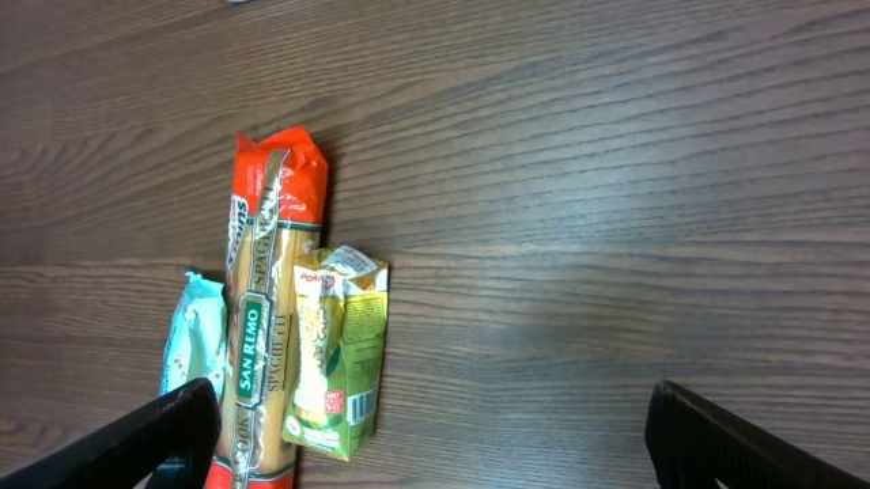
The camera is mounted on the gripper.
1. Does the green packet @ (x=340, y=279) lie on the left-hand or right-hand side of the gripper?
Confirmed: left.
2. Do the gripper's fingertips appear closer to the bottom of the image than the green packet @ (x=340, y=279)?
Yes.
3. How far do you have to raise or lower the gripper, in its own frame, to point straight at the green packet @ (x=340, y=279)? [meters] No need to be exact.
Shift 0.07 m down.
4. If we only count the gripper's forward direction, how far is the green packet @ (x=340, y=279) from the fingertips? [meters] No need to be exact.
About 0.18 m along the axis.
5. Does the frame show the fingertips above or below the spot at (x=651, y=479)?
In the frame, the fingertips are above the spot at (x=651, y=479).
